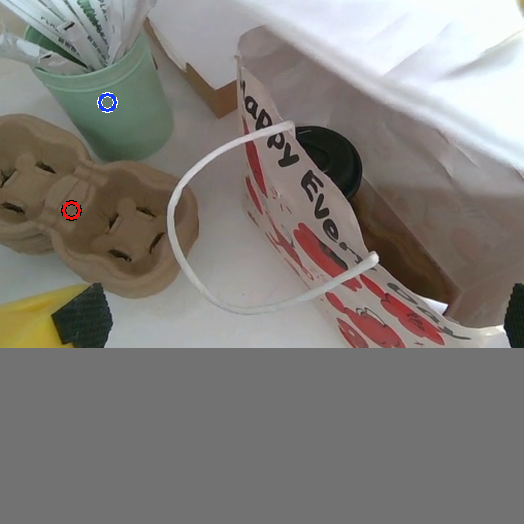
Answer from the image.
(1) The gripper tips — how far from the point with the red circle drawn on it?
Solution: 317 mm.
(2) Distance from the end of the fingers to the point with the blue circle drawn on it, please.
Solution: 352 mm.
